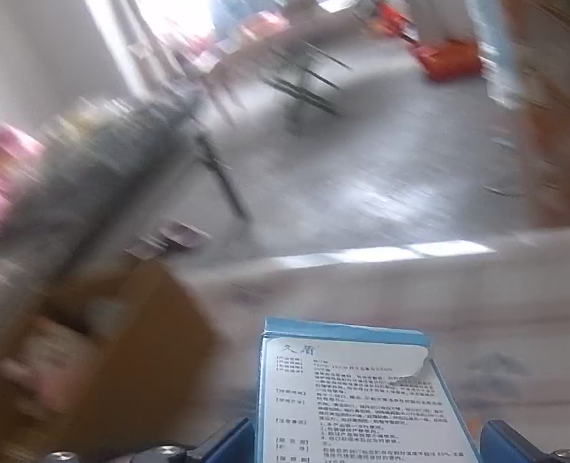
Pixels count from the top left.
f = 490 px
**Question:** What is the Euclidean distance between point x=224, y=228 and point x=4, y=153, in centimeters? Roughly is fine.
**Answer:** 82 centimeters

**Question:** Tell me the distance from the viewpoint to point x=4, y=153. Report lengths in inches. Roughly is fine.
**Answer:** 50 inches

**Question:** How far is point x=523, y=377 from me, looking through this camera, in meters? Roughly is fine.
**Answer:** 0.29 meters

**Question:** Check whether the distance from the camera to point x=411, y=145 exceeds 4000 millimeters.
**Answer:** no

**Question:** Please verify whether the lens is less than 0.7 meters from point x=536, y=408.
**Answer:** yes

